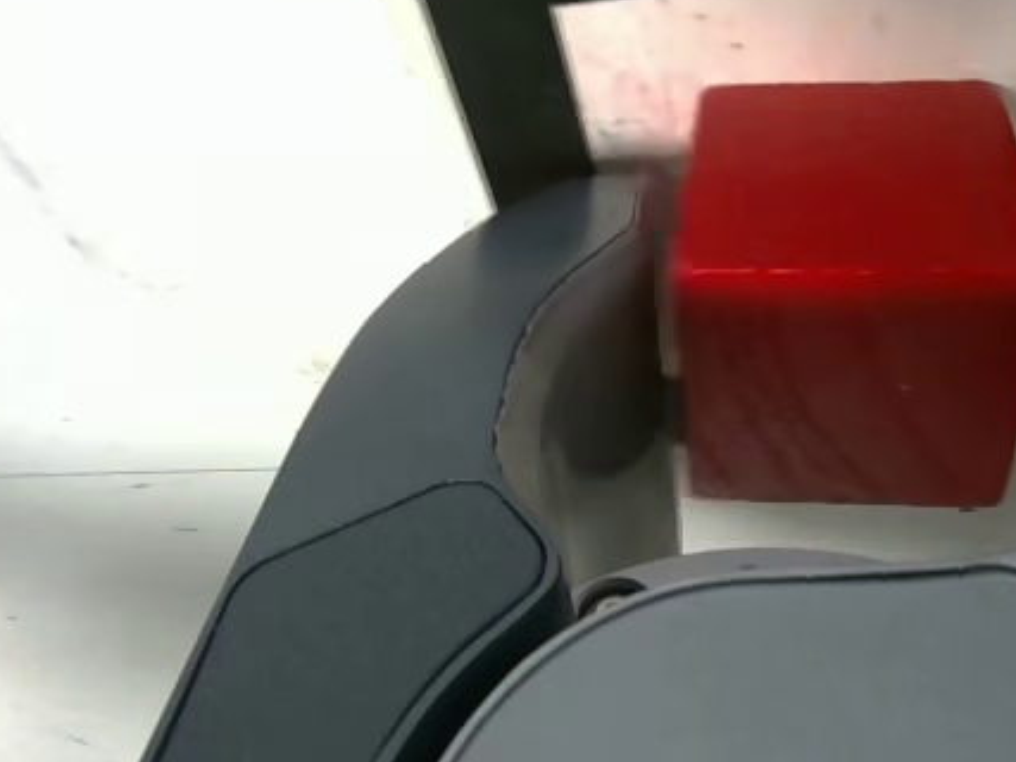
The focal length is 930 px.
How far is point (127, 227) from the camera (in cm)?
15.7
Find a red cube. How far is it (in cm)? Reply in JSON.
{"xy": [857, 282], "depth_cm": 9.6}
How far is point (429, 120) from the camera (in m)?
0.137
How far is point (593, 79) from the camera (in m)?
0.130
